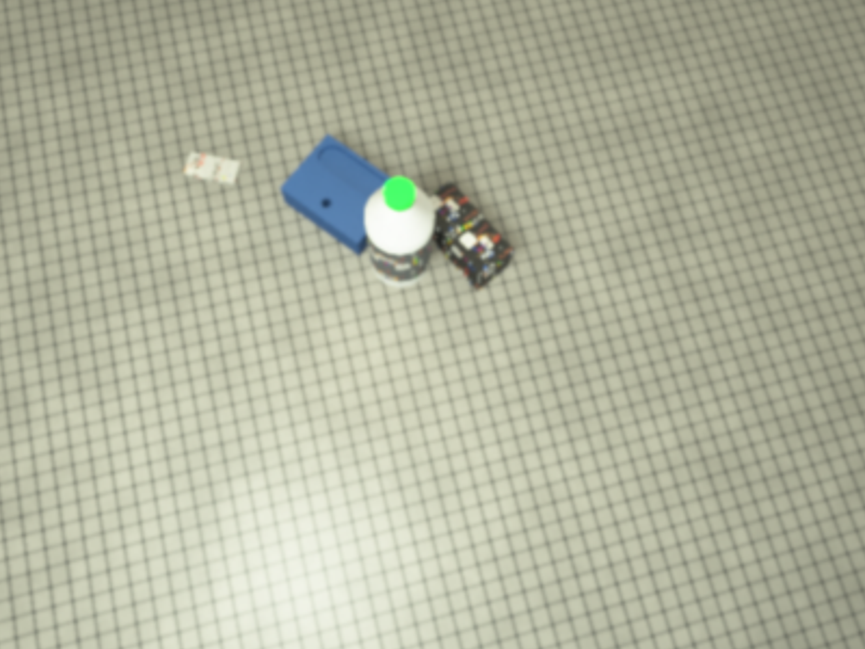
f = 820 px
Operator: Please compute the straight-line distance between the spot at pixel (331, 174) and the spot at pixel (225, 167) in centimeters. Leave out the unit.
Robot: 13.1
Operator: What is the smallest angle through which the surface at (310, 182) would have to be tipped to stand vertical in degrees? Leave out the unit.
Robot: 90
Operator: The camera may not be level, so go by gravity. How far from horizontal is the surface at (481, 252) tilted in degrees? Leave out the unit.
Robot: 1
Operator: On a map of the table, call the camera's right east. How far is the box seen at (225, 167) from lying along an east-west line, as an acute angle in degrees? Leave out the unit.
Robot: 11
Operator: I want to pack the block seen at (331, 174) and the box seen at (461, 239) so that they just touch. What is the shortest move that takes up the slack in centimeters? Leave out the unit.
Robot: 2.8
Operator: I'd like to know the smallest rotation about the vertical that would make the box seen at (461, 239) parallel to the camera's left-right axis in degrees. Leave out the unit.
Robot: 50
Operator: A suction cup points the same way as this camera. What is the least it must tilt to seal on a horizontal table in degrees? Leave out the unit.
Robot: 15
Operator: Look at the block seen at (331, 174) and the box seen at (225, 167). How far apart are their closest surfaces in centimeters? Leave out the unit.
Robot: 6.1
